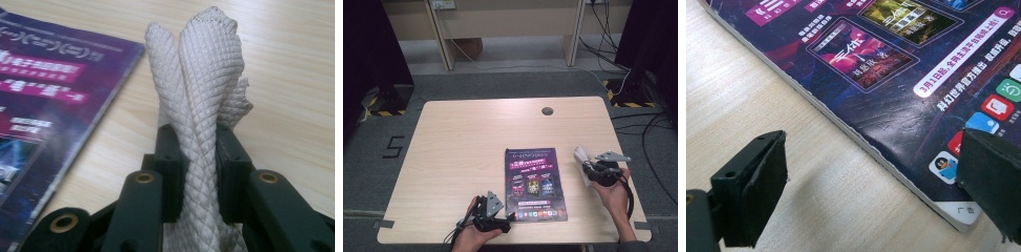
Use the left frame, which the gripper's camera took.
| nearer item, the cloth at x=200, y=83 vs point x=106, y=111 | cloth at x=200, y=83 |
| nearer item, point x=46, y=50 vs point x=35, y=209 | point x=35, y=209 |
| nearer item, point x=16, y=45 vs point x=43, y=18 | point x=16, y=45 |
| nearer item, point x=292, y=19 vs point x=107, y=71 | point x=107, y=71 |
